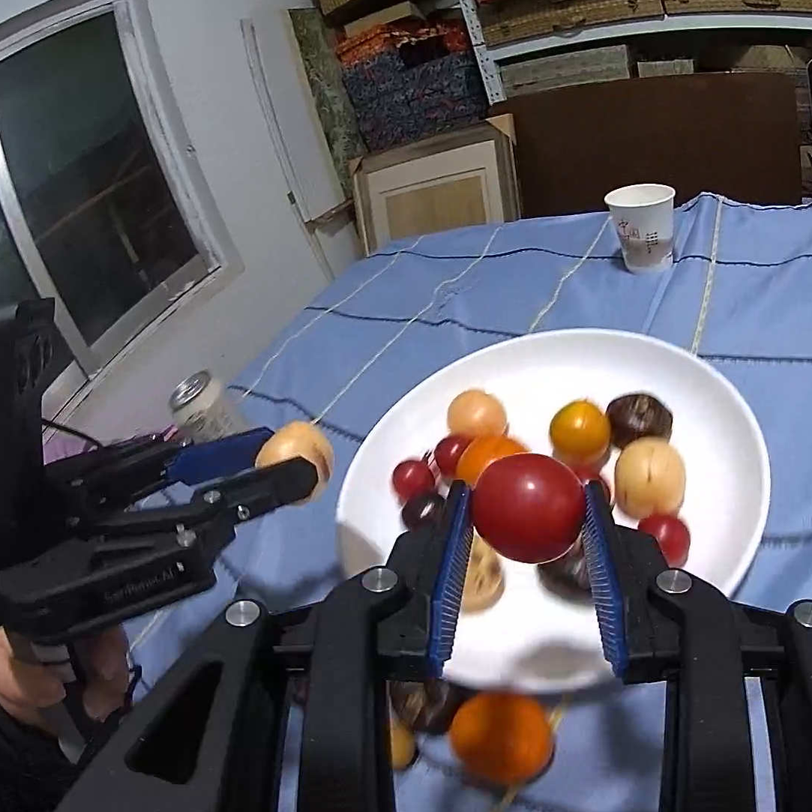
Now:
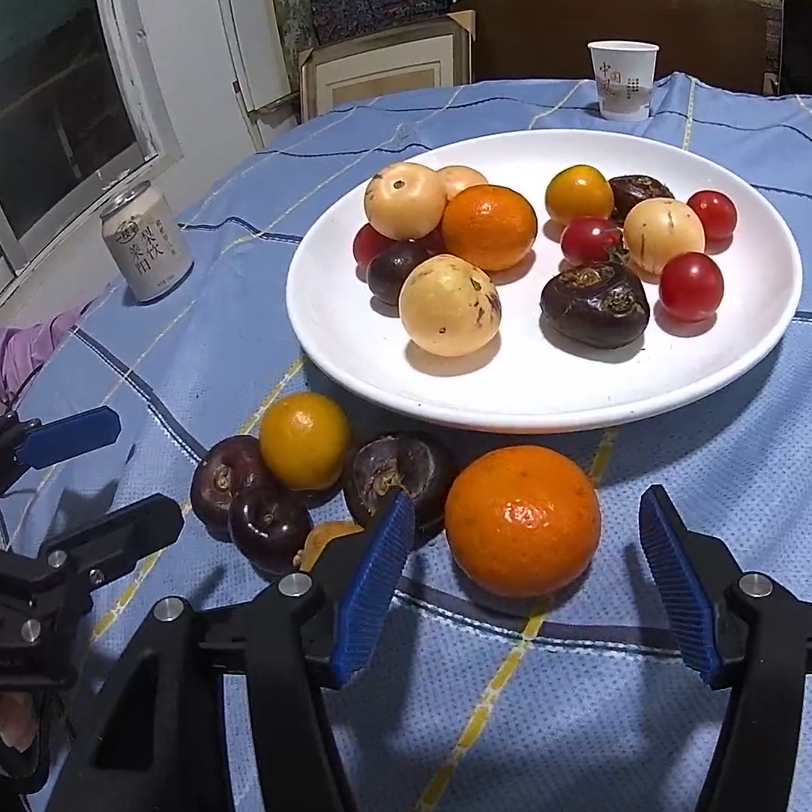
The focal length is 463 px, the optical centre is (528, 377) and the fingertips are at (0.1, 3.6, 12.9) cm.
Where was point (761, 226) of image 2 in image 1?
[743, 451]
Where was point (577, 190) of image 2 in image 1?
[576, 431]
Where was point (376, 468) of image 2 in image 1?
[407, 692]
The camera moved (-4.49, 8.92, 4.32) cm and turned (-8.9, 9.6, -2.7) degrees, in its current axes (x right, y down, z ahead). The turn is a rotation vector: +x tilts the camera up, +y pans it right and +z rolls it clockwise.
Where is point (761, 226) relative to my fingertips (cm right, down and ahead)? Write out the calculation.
In image 1: (743, 451)
Lens distortion: too large to triangulate
Depth ≈ 21.5 cm
Right of the camera ≈ 12.4 cm
Down from the camera ≈ -8.1 cm
From the fingertips = (right, down, depth) - fingertips = (12.4, -8.1, 21.5) - (0.1, 3.6, 12.9) = (12.3, -11.7, 8.6) cm
Between the fingers? no
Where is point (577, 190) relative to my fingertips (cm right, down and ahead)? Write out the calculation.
In image 1: (576, 431)
Lens distortion: too large to triangulate
Depth ≈ 23.0 cm
Right of the camera ≈ 2.6 cm
Down from the camera ≈ -10.0 cm
From the fingertips = (right, down, depth) - fingertips = (2.6, -10.0, 23.0) - (0.1, 3.6, 12.9) = (2.5, -13.6, 10.1) cm
Between the fingers? no
